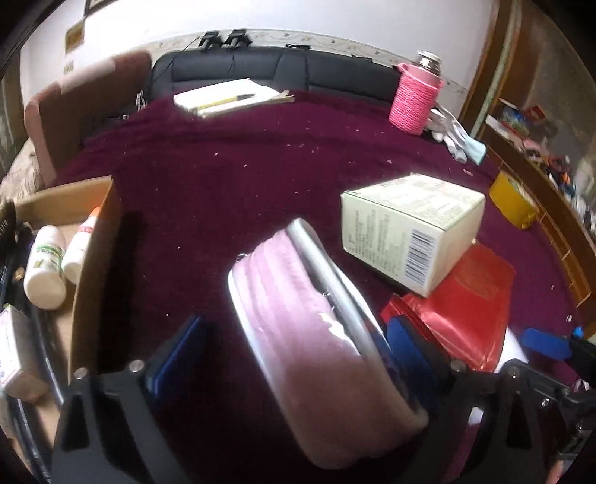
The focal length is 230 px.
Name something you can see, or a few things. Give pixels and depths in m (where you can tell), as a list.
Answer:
- cardboard box (93, 231)
- pink pencil case (298, 317)
- desk (224, 178): 0.195 m

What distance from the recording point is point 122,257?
0.129 m

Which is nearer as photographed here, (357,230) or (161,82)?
(357,230)

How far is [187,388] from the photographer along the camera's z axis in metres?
0.090

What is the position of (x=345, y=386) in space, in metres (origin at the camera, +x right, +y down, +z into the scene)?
(0.018, 0.051, 0.074)

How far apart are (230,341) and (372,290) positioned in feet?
0.306

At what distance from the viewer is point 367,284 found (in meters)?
0.147

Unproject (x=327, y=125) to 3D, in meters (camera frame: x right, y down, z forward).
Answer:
(0.045, -0.192, 0.312)

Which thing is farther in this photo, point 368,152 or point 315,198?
point 368,152

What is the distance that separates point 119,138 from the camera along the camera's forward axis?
22.7cm

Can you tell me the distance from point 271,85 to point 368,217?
1.274 m

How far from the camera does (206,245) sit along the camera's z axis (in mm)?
147

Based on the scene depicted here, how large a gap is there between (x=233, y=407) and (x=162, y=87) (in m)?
1.553

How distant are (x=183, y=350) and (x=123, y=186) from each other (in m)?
0.190

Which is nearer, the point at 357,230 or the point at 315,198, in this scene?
the point at 357,230

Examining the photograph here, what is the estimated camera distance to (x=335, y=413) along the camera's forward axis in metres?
0.069

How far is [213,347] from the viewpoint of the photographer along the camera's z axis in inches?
4.23

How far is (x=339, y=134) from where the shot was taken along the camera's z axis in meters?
0.296
